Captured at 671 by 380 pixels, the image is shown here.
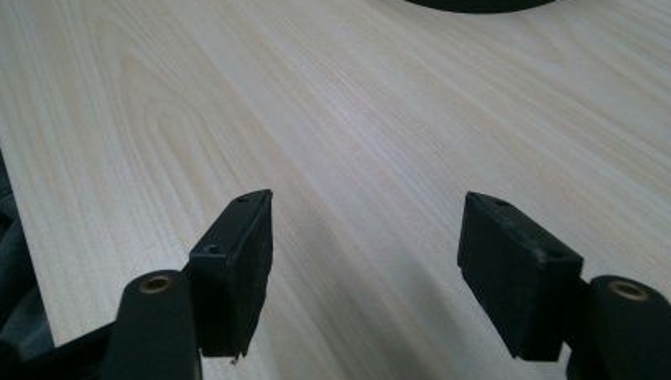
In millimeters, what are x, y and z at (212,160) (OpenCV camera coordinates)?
(-53, -13, 155)

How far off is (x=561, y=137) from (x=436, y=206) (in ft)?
0.21

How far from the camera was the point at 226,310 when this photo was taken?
68 millimetres

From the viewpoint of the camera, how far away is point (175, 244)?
13.7 centimetres

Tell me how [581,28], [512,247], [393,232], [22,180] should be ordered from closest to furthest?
[512,247] → [393,232] → [22,180] → [581,28]

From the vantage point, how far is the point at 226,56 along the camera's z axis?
0.609 ft

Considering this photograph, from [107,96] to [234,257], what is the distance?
156 millimetres

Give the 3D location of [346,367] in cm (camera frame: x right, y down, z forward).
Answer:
(0.3, 5.7, 11.4)

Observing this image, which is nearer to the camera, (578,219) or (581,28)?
(578,219)

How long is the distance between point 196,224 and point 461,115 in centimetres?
12.2

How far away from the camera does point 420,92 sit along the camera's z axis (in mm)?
167

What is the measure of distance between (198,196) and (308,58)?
0.09m

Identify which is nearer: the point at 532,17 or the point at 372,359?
the point at 372,359

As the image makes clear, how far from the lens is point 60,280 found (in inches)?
5.21

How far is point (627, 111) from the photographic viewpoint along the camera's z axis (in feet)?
0.51

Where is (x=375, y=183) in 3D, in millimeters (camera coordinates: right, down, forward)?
(16, -3, 145)

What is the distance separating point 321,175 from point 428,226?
4.7cm

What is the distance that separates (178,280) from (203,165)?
0.317ft

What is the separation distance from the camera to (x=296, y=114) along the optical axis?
0.16m

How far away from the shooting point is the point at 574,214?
5.29 inches

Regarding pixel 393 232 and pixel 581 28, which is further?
pixel 581 28

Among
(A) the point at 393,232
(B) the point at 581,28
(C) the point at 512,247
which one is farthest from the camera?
(B) the point at 581,28

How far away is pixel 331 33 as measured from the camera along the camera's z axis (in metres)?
0.19
